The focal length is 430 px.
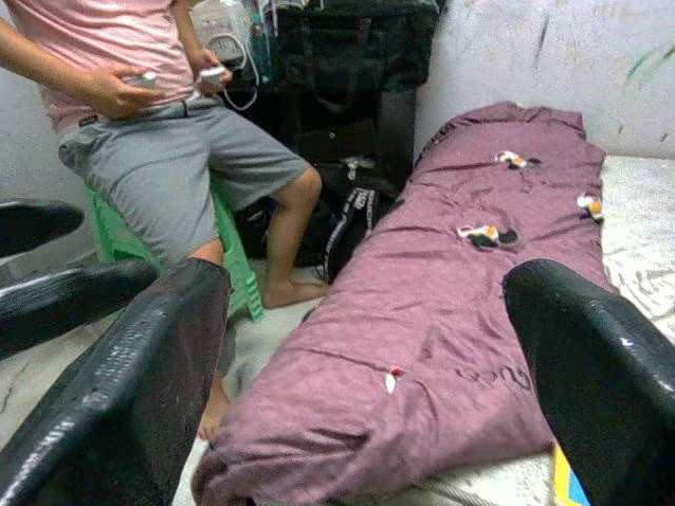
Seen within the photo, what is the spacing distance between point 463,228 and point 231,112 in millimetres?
649

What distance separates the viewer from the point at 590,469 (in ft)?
0.24

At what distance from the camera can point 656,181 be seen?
44.98 inches

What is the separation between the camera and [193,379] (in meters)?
0.08

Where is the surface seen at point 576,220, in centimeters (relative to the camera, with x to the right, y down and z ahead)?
(51.3, -7.0, 93.0)

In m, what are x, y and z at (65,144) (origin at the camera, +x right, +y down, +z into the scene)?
(-0.566, -0.225, 0.900)

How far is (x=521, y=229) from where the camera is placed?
2.973ft

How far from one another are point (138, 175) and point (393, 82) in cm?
73.9

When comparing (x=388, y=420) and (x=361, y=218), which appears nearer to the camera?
(x=388, y=420)

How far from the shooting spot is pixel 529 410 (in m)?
0.49

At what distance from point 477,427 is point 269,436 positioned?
0.23 metres

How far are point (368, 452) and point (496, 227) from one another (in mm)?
626

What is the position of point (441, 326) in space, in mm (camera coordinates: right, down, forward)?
(144, 101, 602)

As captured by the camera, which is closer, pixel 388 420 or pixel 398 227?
pixel 388 420

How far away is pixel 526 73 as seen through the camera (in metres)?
1.37

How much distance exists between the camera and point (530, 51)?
133.6 cm

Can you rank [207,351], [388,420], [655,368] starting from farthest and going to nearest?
[388,420] > [207,351] > [655,368]

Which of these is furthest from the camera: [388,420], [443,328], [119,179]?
[119,179]

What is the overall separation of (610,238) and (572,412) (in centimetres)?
97.6

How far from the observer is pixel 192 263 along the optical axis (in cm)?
9.3

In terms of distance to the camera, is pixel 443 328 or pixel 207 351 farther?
pixel 443 328

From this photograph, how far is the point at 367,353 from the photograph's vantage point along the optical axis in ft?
2.03

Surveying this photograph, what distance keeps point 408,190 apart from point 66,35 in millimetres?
826
